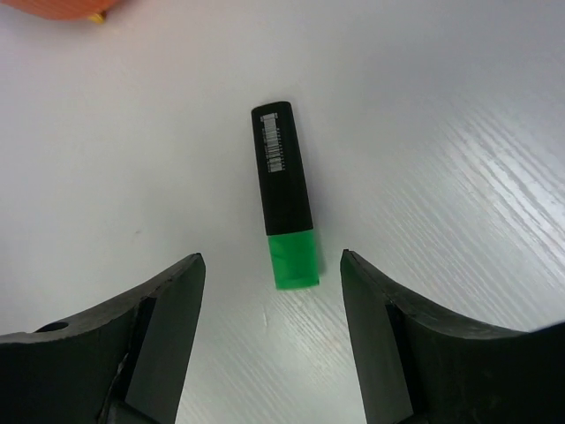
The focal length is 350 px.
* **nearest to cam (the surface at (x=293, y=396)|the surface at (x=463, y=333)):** surface at (x=463, y=333)
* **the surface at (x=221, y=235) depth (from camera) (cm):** 22.1
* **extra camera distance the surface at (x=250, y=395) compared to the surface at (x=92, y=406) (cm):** 16.0
